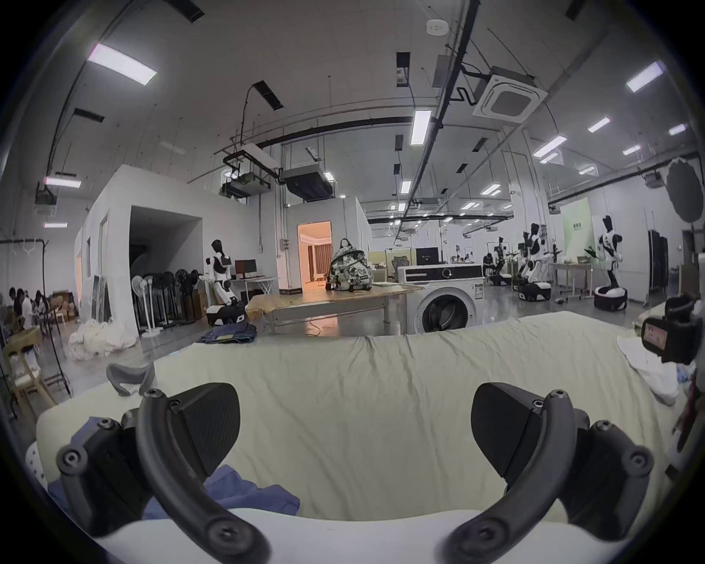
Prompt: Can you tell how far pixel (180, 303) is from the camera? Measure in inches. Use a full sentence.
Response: Pixel (180, 303) is at a depth of 142.4 in.

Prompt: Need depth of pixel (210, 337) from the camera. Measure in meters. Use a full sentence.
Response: Measured from the camera, pixel (210, 337) is 0.800 m away.

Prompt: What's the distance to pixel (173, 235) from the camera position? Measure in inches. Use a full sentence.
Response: The depth of pixel (173, 235) is 162.7 in.

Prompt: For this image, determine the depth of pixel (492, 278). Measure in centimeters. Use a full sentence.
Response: Pixel (492, 278) appears at a camera distance of 578.5 cm.

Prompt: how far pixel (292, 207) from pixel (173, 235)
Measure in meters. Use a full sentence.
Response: Pixel (173, 235) lies at a distance from pixel (292, 207) of about 3.850 m.

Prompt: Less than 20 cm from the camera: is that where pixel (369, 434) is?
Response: no

